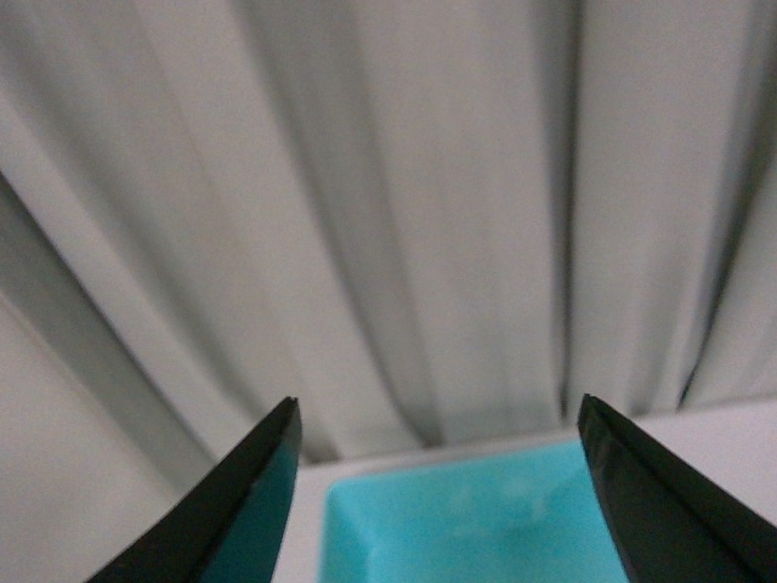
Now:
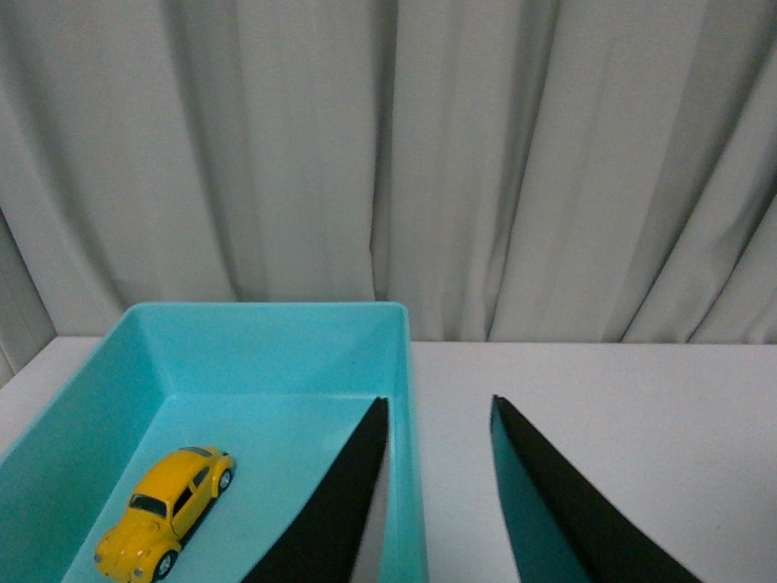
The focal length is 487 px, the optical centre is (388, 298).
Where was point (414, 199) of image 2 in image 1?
[607, 298]
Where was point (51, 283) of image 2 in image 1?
[212, 440]
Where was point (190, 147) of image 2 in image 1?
[346, 310]
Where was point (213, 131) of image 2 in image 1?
[362, 280]
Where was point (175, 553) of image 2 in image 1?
out of view
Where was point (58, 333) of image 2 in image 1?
hidden
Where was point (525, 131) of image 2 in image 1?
[744, 195]
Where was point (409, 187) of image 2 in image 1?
[602, 288]
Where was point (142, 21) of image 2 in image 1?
[278, 206]
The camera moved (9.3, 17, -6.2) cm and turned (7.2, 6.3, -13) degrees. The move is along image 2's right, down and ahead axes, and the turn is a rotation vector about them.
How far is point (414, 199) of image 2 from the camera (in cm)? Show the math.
Match in image 1: (607, 298)
Lens distortion: small
Without the rotation = (607, 298) rotated by (-7.2, -6.3, 13) degrees = (536, 400)
Parallax in y = 400 - 199 = 201 px
Pixels from centre = 400 - 298 = 102 px
Depth = (focal length * move down - pixels from centre * move ahead) / parallax = (487 * 17 - 102 * (-6.2)) / 201 = (8279 - (-632.4)) / 201 = 8911.4 / 201 = 44.3 cm
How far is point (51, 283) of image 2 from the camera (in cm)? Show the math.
Match in image 1: (212, 440)
Lens distortion: small
Without the rotation = (212, 440) rotated by (-7.2, -6.3, 13) degrees = (102, 464)
Parallax in y = 464 - 283 = 181 px
Pixels from centre = 464 - 298 = 166 px
Depth = (focal length * move down - pixels from centre * move ahead) / parallax = (487 * 17 - 166 * (-6.2)) / 181 = (8279 - (-1029.2)) / 181 = 9308.2 / 181 = 51.4 cm
